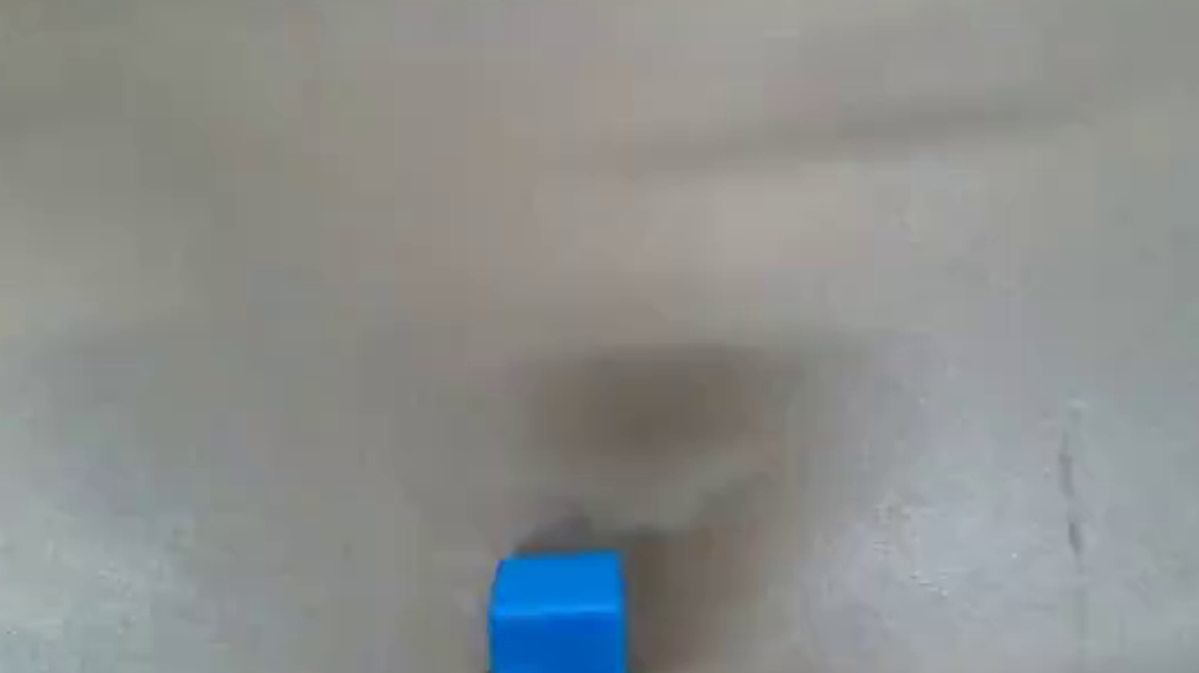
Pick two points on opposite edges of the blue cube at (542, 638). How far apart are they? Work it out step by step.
Actual size ≈ 1.9 cm
Opposite edges: (489, 640), (623, 637)
Size in the image = sqrt((623 - 489)^2 + (640 - 637)^2) = 134 px
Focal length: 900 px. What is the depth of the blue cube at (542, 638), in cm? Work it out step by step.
Depth = focal length * actual size / size in the image = 900 * 1.9 / 134 = 12.8 cm
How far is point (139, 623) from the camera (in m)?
0.154
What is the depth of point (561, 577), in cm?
13.4
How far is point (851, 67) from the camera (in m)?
0.132
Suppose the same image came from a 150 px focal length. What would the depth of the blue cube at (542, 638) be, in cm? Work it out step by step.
Depth = focal length * actual size / size in the image = 150 * 1.9 / 134 = 2.1 cm
